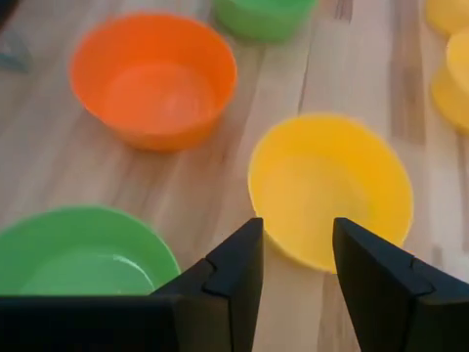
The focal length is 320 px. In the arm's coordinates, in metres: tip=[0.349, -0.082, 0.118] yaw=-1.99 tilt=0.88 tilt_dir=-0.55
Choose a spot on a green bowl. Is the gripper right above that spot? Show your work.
Green bowl: pixel (260, 20)
Going straight down, the gripper lands at: (257, 299)
Gap right in the picture: about -0.008 m
Gap up in the picture: about 0.248 m
Picture right, in the arm's axes = (cos(yaw), sin(yaw)) = (cos(-1.99), sin(-1.99)) = (-0.407, -0.913)
Picture up, in the arm's axes = (-sin(yaw), cos(yaw)) = (0.913, -0.407)
Move = gap right * picture right + gap up * picture up = -0.008 * (-0.407, -0.913) + 0.248 * (0.913, -0.407) = (0.230, -0.094) m
New position = tip + move = (0.349, -0.082) + (0.230, -0.094) = (0.579, -0.176) m
Length of the move = sqrt(0.230^2 + (-0.094)^2) = 0.248 m
Lined up (within 0.02 m)? 0.248 >= 0.02, so no
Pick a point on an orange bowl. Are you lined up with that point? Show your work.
Orange bowl: pixel (153, 68)
Going straight down, the gripper lands at: (257, 299)
Gap right in the picture: about -0.102 m
Gap up in the picture: about 0.195 m
Picture right, in the arm's axes = (cos(yaw), sin(yaw)) = (cos(-1.99), sin(-1.99)) = (-0.407, -0.913)
Picture up, in the arm's axes = (-sin(yaw), cos(yaw)) = (0.913, -0.407)
Move = gap right * picture right + gap up * picture up = -0.102 * (-0.407, -0.913) + 0.195 * (0.913, -0.407) = (0.220, 0.014) m
New position = tip + move = (0.349, -0.082) + (0.220, 0.014) = (0.569, -0.068) m
Length of the move = sqrt(0.220^2 + 0.014^2) = 0.220 m
Lined up (within 0.02 m)? 0.220 >= 0.02, so no
